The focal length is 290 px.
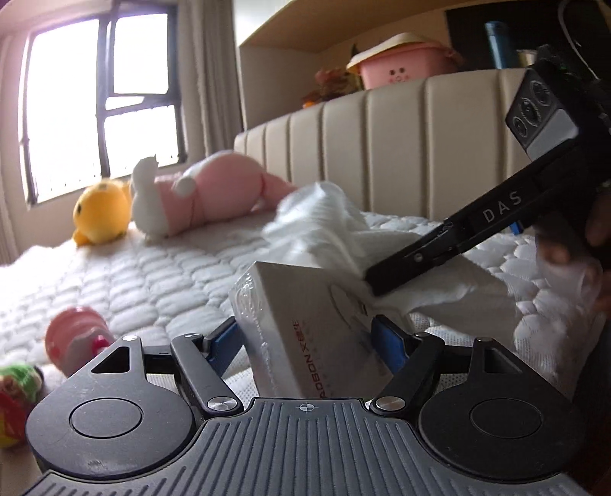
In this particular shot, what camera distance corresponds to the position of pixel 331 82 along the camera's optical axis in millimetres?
1119

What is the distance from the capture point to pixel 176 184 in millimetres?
631

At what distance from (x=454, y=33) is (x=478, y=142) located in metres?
0.71

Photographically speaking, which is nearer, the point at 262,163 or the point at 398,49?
the point at 398,49

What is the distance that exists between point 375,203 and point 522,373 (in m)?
0.70

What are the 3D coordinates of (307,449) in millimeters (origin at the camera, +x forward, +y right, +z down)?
(48, 0, 40)

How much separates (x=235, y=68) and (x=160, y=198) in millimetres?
1779

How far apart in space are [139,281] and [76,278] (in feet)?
0.78

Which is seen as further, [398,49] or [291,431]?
[398,49]

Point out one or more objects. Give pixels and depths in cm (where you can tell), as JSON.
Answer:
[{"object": "white shrink-wrapped box", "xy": [306, 324]}, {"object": "beige headboard", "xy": [420, 141], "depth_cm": 57.2}, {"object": "pink toy", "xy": [76, 336], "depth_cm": 17.5}, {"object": "yellow plush", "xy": [101, 212], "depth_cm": 72.2}, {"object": "cloth", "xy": [344, 237]}, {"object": "pink rabbit plush", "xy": [206, 198], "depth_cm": 72.1}]

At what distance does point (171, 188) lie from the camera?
64.9 centimetres

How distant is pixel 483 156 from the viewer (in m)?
0.46

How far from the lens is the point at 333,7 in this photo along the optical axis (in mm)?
908

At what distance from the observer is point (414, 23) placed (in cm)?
94.7

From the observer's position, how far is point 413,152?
594mm

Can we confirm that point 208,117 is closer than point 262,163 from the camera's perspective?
No

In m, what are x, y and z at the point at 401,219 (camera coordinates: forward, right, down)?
(0.609, 0.211, -0.073)

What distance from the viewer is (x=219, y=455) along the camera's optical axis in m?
0.04
